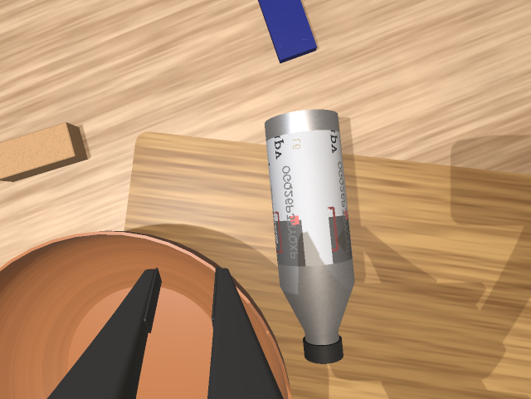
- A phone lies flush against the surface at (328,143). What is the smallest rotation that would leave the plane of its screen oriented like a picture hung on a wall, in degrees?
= 56
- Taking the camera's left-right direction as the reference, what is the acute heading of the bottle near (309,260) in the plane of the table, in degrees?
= 85
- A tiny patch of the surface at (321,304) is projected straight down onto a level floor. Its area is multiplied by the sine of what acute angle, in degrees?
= 66
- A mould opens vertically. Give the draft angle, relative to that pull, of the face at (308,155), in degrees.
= 90
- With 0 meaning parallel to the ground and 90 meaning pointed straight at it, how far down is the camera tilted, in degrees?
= 88
